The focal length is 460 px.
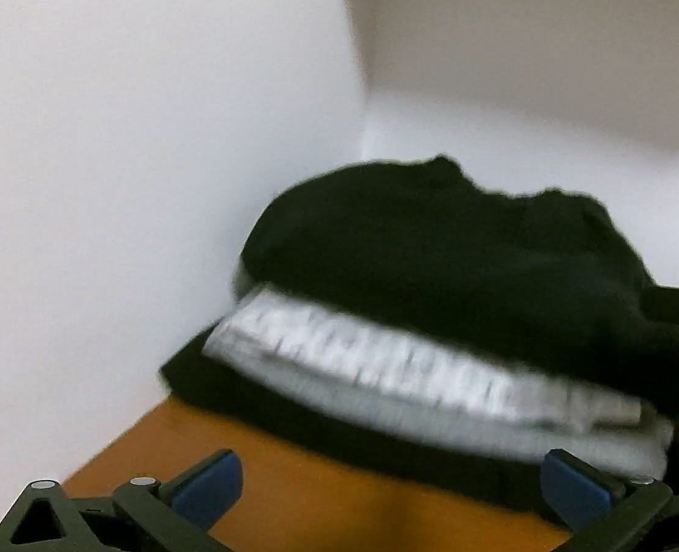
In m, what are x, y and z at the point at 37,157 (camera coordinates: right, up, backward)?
(-0.152, 0.065, -0.191)

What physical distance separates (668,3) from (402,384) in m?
0.495

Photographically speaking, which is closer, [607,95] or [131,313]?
[131,313]

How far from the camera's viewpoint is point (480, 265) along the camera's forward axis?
0.285 metres

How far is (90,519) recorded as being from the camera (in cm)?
7.8

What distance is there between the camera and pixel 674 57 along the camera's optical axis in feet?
1.201

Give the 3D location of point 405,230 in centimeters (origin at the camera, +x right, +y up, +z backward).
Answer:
(4.3, 3.1, -30.7)

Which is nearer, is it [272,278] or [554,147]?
[272,278]

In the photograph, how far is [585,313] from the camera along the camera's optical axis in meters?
0.259

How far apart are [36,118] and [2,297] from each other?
88mm

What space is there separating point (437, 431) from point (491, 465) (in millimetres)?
39

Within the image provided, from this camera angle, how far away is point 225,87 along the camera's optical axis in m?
0.304

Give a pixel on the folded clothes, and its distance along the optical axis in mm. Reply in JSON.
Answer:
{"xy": [432, 377], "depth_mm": 279}

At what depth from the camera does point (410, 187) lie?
0.356 metres

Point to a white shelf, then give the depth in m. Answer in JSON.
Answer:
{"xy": [567, 15], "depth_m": 0.401}

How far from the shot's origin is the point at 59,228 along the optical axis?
0.212 m

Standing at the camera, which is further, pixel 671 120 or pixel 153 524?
pixel 671 120

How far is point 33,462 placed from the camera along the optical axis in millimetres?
200

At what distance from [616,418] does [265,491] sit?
21.1 cm
